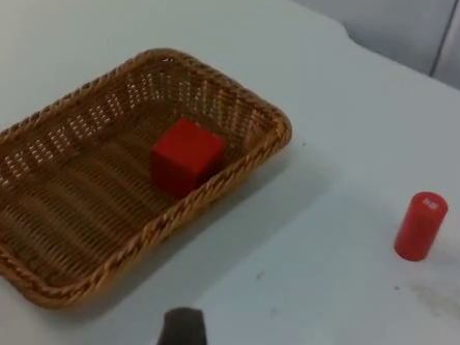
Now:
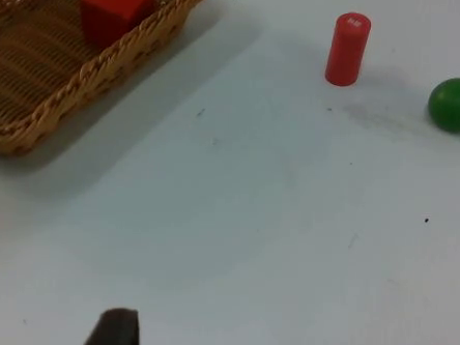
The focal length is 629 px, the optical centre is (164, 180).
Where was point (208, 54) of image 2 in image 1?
[273, 206]
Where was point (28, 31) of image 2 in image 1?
[96, 165]
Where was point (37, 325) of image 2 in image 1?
out of view
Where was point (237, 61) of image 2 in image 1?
[303, 218]
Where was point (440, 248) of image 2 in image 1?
out of view
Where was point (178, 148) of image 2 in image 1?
[235, 315]
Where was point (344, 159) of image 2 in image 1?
out of view
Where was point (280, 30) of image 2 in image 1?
[349, 186]
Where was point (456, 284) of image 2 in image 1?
out of view
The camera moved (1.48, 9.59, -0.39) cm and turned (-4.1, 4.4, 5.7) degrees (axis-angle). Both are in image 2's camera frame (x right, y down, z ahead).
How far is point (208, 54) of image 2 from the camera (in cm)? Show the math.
Same point in image 1: (273, 206)
Lens distortion: small
Corrected for the turn = (273, 206) rotated by (4.1, -4.4, -5.7) degrees = (224, 153)
Parallax in y = 153 - 54 = 99 px
Pixels from centre = 153 - 180 = -27 px
Depth = (focal length × move down - pixels from centre × move ahead) / parallax = (629 × 9.59 - (-27) × (-0.39)) / 99 = (6032.11 - 10.53) / 99 = 6021.58 / 99 = 60.8 cm
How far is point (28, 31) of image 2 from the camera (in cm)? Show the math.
Same point in image 1: (96, 165)
Lens distortion: small
Corrected for the turn = (96, 165) rotated by (4.1, -4.4, -5.7) degrees = (43, 129)
Parallax in y = 129 - 31 = 98 px
Pixels from centre = 129 - 180 = -51 px
Depth = (focal length × move down - pixels from centre × move ahead) / parallax = (629 × 9.59 - (-51) × (-0.39)) / 98 = (6032.11 - 19.89) / 98 = 6012.22 / 98 = 61.3 cm
